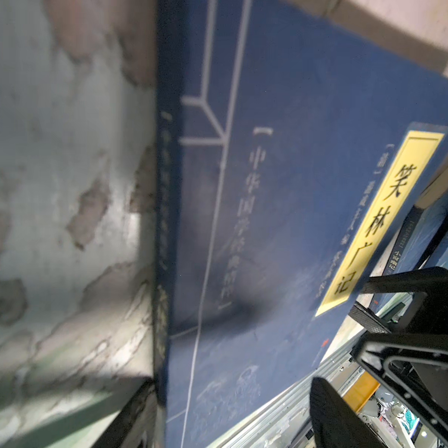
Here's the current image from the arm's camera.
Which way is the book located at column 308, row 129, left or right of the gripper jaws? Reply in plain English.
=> To grasp the book located at column 308, row 129, the jaws have to slide right.
